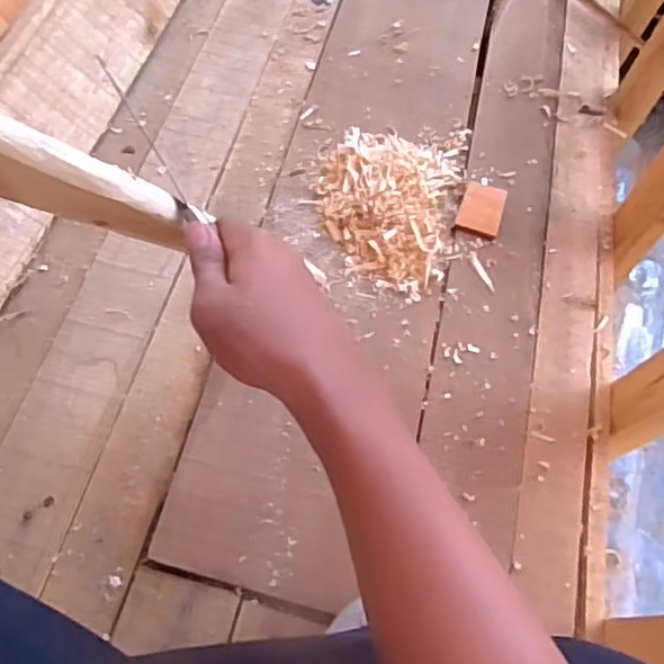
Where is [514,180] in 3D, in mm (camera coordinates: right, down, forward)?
(201, -169, 725)

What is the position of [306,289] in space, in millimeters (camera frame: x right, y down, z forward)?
(-15, -24, 365)

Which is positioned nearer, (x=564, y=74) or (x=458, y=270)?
(x=458, y=270)

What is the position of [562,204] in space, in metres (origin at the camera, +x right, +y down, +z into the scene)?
(0.247, -0.140, 0.718)

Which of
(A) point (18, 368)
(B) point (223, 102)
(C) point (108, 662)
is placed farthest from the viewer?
(B) point (223, 102)

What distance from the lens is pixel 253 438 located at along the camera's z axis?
1.900ft

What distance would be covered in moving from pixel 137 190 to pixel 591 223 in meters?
0.529

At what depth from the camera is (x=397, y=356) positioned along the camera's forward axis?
0.626 m

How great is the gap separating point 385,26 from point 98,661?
759 millimetres

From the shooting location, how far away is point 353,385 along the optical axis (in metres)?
0.341

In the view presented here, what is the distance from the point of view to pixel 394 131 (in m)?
0.744

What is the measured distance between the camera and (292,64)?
779 millimetres

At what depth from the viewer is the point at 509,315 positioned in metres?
0.657

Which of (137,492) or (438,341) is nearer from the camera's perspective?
(137,492)

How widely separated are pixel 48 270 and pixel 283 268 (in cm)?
36.7

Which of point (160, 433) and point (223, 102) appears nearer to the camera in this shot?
point (160, 433)

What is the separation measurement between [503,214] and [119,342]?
419mm

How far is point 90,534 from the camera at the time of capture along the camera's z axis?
535 millimetres

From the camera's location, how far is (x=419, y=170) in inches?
27.87

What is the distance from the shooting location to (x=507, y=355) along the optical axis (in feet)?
2.095

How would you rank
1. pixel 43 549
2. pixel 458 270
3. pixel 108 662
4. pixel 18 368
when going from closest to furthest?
pixel 108 662 < pixel 43 549 < pixel 18 368 < pixel 458 270

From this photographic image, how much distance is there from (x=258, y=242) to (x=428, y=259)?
1.074 feet

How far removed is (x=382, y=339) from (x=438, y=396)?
0.073m
